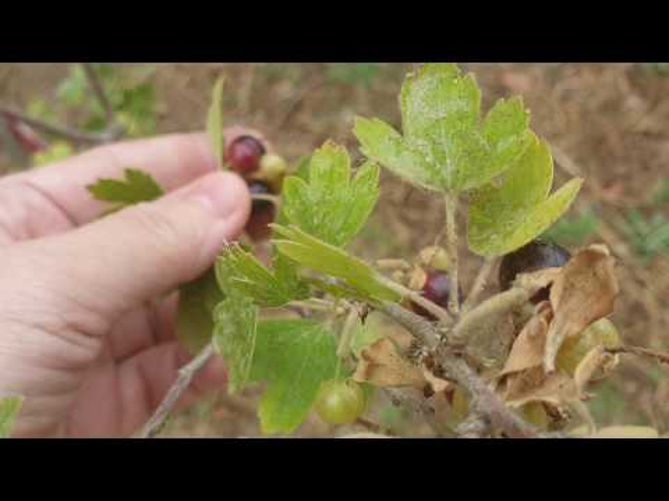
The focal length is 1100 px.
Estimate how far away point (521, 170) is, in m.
0.192
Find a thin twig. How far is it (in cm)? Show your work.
Location: (462, 373)
Opposite edges: (390, 304), (526, 437)
Apparent span = sqrt((526 - 390)^2 + (437 - 304)^2) = 190 px
True span ≈ 3.0 cm
Depth = focal length * true span / apparent span = 1100 * 3.0 / 190 = 17.4 cm
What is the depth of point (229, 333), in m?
0.213
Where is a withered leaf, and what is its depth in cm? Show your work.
Location: (580, 297)
Opposite edges: (544, 369), (605, 247)
Apparent span = sqrt((605 - 544)^2 + (369 - 247)^2) = 136 px
True span ≈ 2.1 cm
Depth = focal length * true span / apparent span = 1100 * 2.1 / 136 = 17.0 cm
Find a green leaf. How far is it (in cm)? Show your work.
Location: (446, 132)
Opposite edges: (354, 132), (527, 132)
Apparent span = 527 - 354 = 173 px
True span ≈ 3.1 cm
Depth = focal length * true span / apparent span = 1100 * 3.1 / 173 = 19.7 cm
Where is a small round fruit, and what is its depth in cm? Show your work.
Location: (531, 263)
Opposite edges: (499, 277), (566, 249)
Apparent span = sqrt((566 - 499)^2 + (277 - 249)^2) = 73 px
True span ≈ 1.3 cm
Depth = focal length * true span / apparent span = 1100 * 1.3 / 73 = 19.6 cm
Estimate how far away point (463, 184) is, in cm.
19.3
